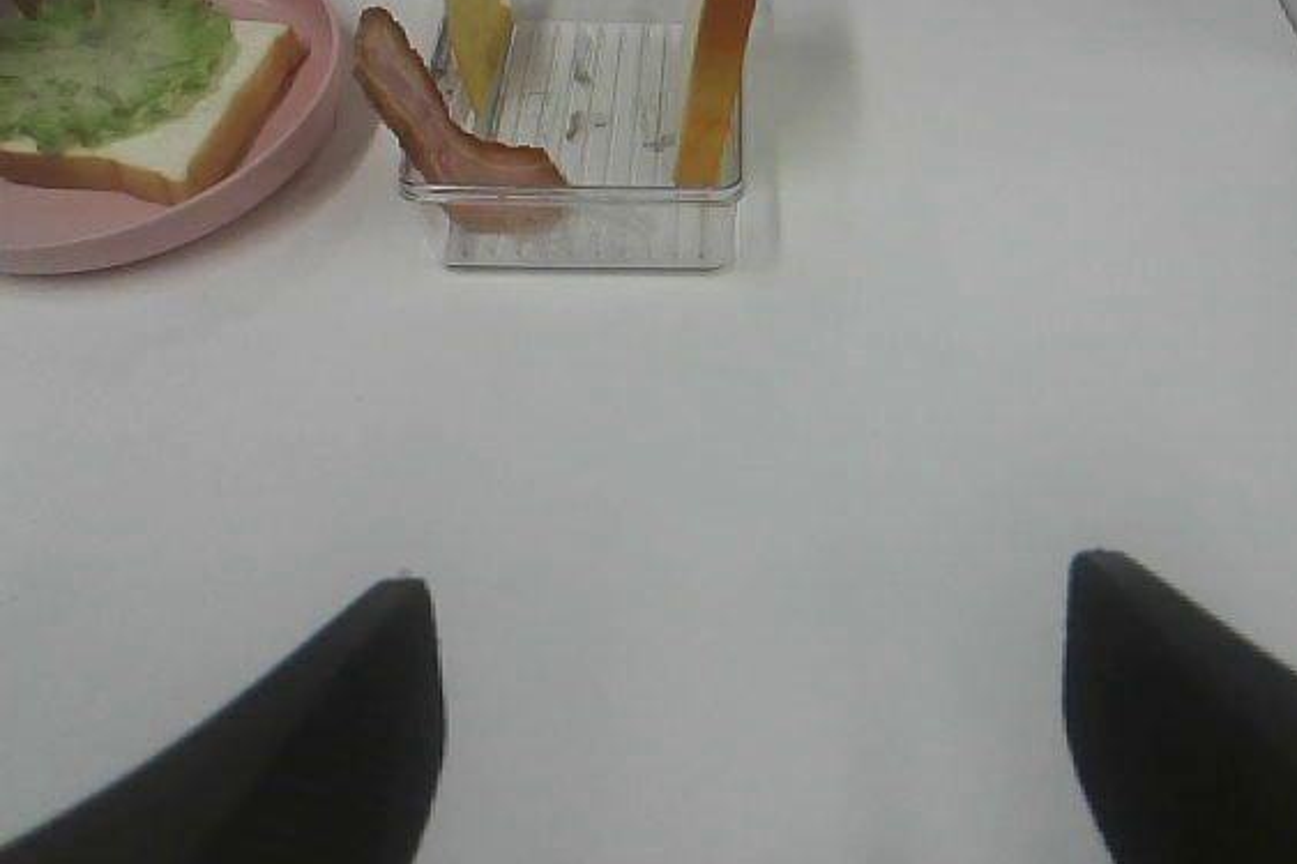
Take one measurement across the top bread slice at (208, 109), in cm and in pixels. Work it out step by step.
Physical span ≈ 11.5 cm
Endpoints: (61, 187), (300, 62)
Apparent span = √((300 - 61)² + (187 - 62)²) = 270 px
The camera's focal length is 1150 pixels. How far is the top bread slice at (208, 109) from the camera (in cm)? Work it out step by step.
Depth = focal length × physical span / apparent span = 1150 × 11.5 / 270 = 49.0 cm
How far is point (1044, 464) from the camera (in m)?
0.411
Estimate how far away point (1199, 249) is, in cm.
48.2
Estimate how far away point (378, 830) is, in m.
0.100
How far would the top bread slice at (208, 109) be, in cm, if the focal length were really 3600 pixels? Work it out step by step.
Depth = focal length × physical span / apparent span = 3600 × 11.5 / 270 = 153.3 cm
